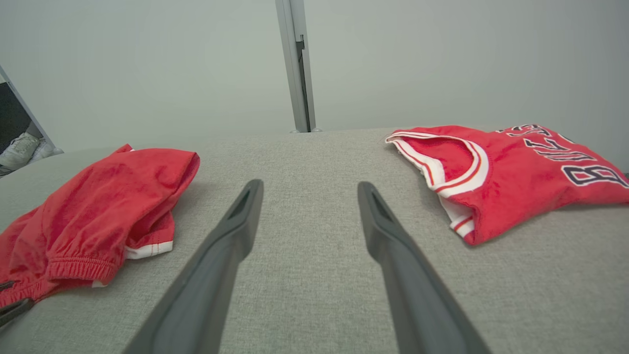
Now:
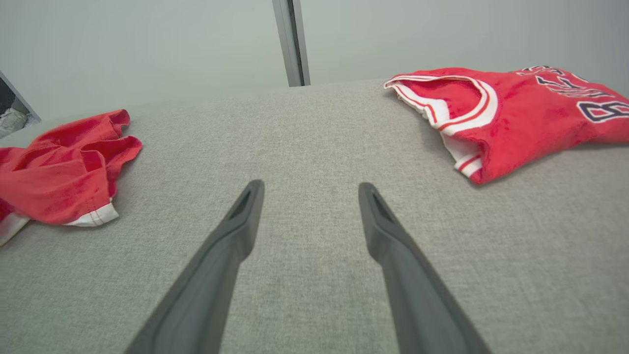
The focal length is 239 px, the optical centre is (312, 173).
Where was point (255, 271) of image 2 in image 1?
[267, 325]
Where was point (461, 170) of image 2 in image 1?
[456, 230]
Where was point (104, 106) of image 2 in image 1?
[119, 138]
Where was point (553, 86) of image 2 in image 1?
[540, 148]
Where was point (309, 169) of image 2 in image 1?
[317, 222]
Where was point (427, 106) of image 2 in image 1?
[425, 165]
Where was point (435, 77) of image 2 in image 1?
[432, 135]
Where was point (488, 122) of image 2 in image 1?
[480, 185]
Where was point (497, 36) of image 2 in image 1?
[490, 87]
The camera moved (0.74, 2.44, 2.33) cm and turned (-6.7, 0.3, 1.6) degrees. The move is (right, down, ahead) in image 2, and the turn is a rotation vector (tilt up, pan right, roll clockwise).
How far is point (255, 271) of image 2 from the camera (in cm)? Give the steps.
Match in image 1: (267, 325)
Lens distortion: small
Corrected for the turn = (267, 325) rotated by (6.7, -0.3, -1.6) degrees = (272, 290)
Shift in y = 290 - 271 = 19 px
Pixels from centre = 290 - 173 = 117 px
Depth = (focal length × move down - pixels from centre × move ahead) / shift = (239 × 2.44 - 117 × 2.33) / 19 = (583.16 - 272.61) / 19 = 310.55 / 19 = 16.3 cm
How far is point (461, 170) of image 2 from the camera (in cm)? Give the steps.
Match in image 1: (456, 230)
Lens distortion: small
Corrected for the turn = (456, 230) rotated by (6.7, -0.3, -1.6) degrees = (453, 197)
Shift in y = 197 - 170 = 27 px
Pixels from centre = 197 - 173 = 24 px
Depth = (focal length × move down - pixels from centre × move ahead) / shift = (239 × 2.44 - 24 × 2.33) / 27 = (583.16 - 55.92) / 27 = 527.24 / 27 = 19.5 cm
